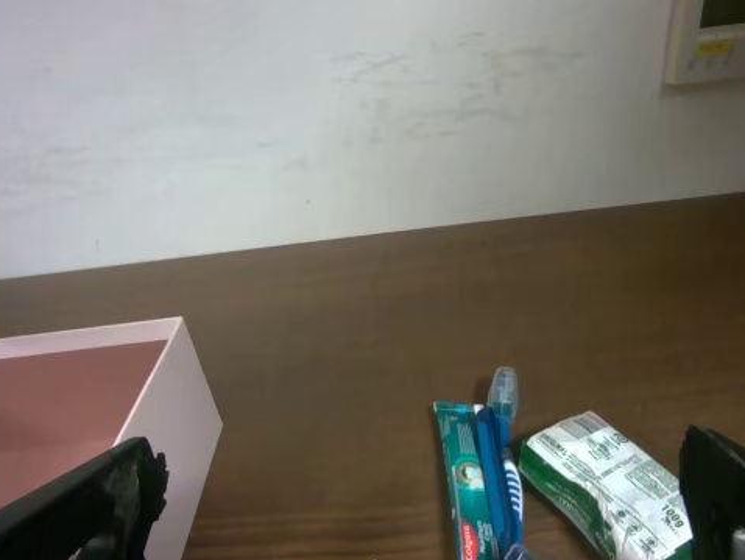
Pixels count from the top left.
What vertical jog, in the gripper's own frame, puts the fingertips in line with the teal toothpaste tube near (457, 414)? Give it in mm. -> The gripper should go 147 mm down.
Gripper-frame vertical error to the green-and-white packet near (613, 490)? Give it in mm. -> Go 124 mm down.
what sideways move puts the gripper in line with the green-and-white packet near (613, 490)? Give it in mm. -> 104 mm to the right, more or less.
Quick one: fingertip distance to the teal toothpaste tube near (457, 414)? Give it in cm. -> 24.5 cm from the fingertips.
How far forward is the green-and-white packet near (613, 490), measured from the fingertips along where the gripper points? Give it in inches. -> 4.3 in along the approach axis.
